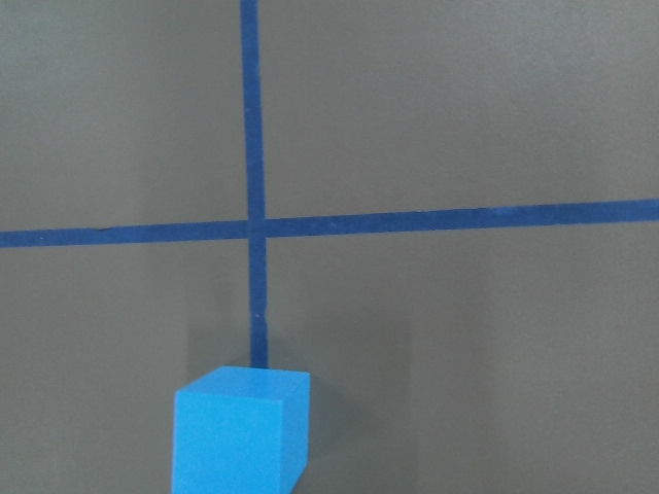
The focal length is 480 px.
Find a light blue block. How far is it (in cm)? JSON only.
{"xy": [241, 417], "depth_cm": 20.4}
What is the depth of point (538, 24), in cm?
22.9
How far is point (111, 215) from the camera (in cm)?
27.8
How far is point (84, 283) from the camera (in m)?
0.28
